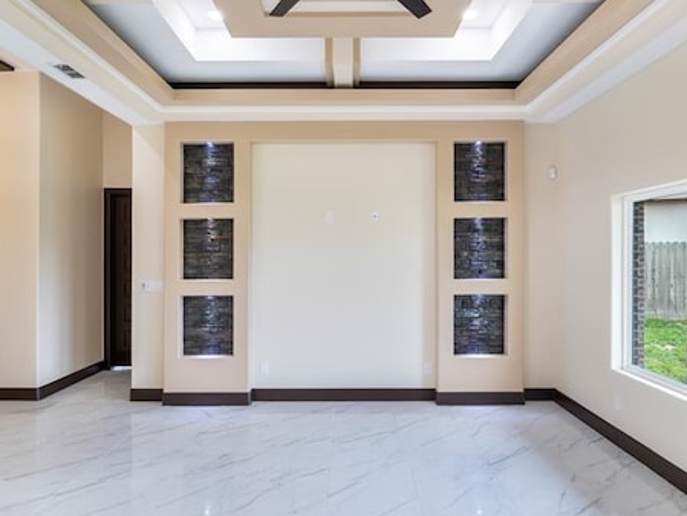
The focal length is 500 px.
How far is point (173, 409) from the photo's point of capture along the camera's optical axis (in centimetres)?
490

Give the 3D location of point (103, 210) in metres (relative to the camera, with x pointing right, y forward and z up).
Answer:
(-3.11, 6.43, 0.62)

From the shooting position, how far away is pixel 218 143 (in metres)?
5.07

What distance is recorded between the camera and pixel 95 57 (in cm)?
348

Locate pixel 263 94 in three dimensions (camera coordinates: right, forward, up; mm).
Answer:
(-746, 4619, 1537)

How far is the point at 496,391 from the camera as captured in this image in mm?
5045

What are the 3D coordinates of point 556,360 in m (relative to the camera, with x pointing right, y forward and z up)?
(2.16, 5.09, -1.04)

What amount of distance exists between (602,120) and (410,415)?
309 cm

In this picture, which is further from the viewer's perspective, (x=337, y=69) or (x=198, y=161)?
(x=198, y=161)

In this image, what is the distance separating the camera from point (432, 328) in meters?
5.12

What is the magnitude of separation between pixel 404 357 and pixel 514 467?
1746mm

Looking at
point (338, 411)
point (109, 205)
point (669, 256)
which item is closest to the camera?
point (669, 256)

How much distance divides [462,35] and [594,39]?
1159 mm

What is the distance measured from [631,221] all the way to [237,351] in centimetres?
374

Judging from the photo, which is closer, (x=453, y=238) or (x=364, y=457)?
(x=364, y=457)

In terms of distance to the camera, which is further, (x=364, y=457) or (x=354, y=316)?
(x=354, y=316)

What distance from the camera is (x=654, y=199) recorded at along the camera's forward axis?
3.71 metres

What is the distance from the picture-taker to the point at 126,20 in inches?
131

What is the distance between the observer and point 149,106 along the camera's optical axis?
460 cm

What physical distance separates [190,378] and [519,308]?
11.1 feet

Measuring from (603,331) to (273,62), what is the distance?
3.56m

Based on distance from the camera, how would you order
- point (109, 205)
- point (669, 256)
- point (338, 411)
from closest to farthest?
point (669, 256) < point (338, 411) < point (109, 205)

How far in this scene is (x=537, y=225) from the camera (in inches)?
200
